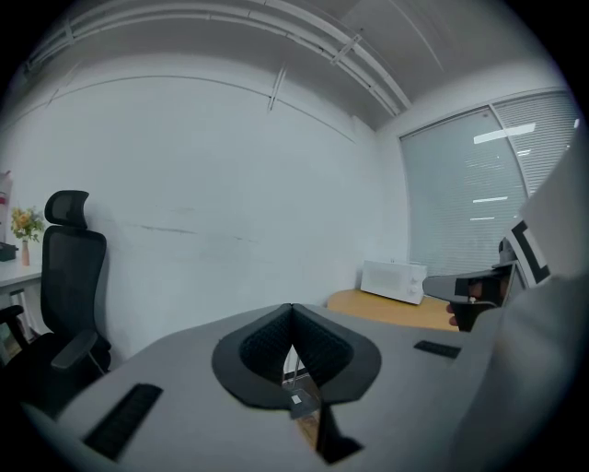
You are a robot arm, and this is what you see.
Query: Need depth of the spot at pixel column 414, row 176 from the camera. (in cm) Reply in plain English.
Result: Measured from the camera, the spot at pixel column 414, row 176 is 104.2cm away.
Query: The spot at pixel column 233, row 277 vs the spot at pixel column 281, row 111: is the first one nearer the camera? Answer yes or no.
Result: yes
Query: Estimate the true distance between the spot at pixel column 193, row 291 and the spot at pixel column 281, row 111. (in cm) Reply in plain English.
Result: The distance separating the spot at pixel column 193, row 291 and the spot at pixel column 281, row 111 is roughly 129.1cm.
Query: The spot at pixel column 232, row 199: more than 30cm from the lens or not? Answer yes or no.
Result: yes
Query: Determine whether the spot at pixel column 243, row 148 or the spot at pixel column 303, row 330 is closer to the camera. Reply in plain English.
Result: Comparing how far the spot at pixel column 243, row 148 and the spot at pixel column 303, row 330 are from the camera, the nearer is the spot at pixel column 303, row 330.
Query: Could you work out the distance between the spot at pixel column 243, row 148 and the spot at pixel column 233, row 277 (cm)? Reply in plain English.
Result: The distance separating the spot at pixel column 243, row 148 and the spot at pixel column 233, row 277 is roughly 72.5cm.
